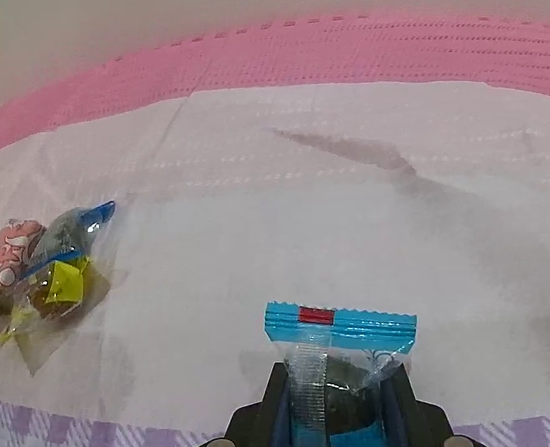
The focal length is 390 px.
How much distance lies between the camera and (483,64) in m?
0.274

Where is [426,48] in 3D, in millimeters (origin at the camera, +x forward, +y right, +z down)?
(299, 126, -159)

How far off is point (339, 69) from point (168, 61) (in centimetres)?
18.8

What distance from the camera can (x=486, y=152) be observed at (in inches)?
7.44

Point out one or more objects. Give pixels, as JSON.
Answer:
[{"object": "blue-edged clear packet", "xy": [341, 345]}]

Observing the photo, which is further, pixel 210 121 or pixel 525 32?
pixel 525 32

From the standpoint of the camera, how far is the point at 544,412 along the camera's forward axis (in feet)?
0.300

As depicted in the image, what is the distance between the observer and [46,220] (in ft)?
0.729

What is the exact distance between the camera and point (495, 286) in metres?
0.129

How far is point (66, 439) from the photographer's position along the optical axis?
0.119 m

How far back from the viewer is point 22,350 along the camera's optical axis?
154 millimetres

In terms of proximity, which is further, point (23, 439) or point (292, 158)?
point (292, 158)

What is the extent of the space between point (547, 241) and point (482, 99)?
13.7cm

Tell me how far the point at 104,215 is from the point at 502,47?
1.162 feet

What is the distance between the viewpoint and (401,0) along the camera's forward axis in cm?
34.7

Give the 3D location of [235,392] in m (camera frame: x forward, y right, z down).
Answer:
(0.123, -0.015, 0.057)

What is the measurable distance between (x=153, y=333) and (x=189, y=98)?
204 millimetres

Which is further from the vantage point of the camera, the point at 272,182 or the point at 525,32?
the point at 525,32
